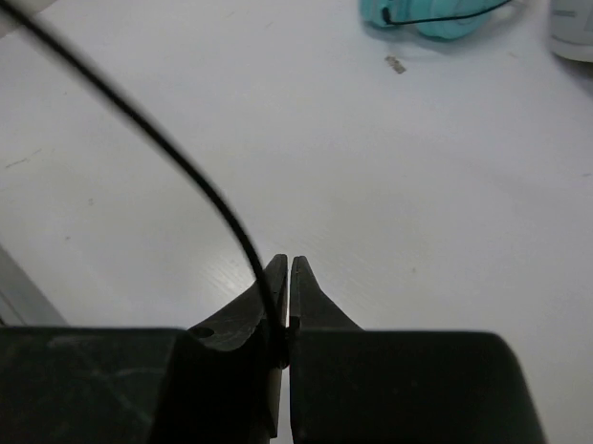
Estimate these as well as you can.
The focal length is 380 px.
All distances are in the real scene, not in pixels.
the spot at (142, 206) to the spot at (43, 230) straight line = 10 centimeters.
camera-to-spot at (442, 197) distance = 30 centimeters.
the spot at (508, 238) depth from viewpoint = 28 centimeters.
the spot at (313, 265) → the spot at (429, 252) length = 9 centimeters.
